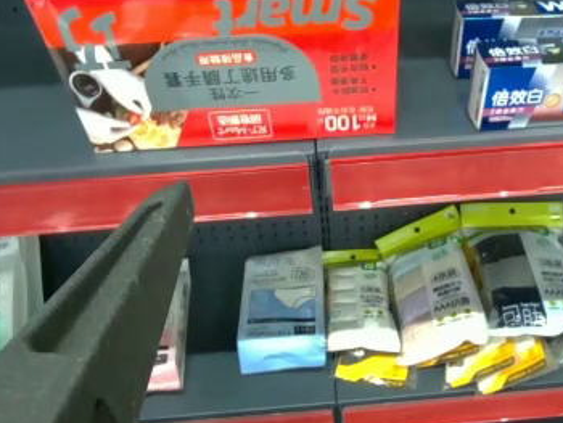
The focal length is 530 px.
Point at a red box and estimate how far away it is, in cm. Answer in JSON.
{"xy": [217, 47], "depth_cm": 35.3}
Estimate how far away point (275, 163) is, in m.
0.399
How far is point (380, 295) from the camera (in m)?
0.788
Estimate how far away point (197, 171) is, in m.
0.392
